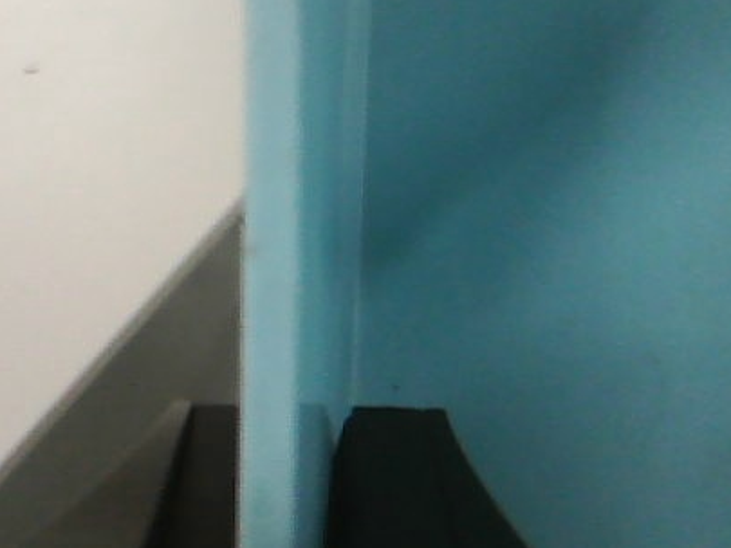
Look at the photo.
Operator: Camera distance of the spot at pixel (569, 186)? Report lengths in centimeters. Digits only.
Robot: 16.3
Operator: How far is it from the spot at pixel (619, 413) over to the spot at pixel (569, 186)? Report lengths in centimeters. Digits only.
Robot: 4.2
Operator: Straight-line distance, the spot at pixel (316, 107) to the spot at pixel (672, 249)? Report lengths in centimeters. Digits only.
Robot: 8.6
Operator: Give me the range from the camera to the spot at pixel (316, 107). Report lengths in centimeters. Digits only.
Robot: 9.8
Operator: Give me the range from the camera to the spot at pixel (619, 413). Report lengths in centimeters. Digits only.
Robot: 16.4
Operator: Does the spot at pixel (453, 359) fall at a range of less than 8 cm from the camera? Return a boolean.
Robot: False
